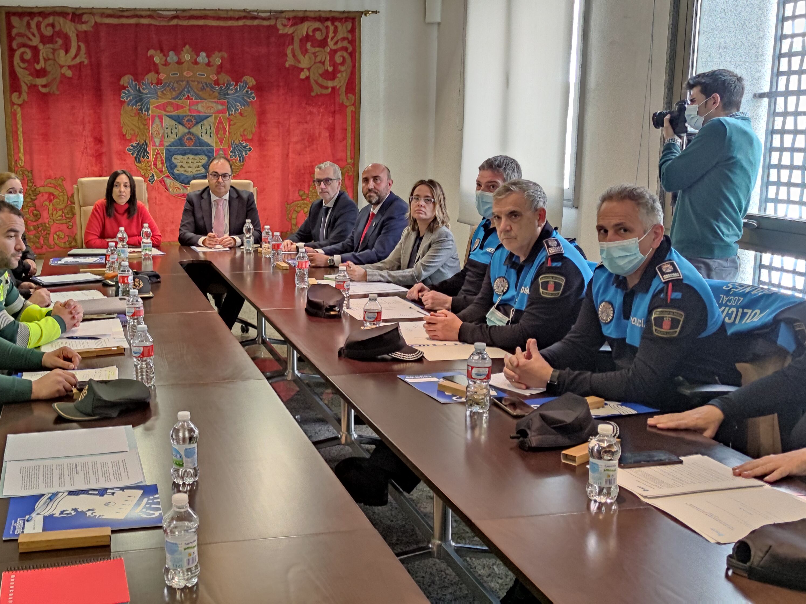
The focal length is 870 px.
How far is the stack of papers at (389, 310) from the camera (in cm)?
356.4
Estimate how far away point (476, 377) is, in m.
2.227
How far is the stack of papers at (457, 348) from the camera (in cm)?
288.3
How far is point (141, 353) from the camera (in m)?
2.561
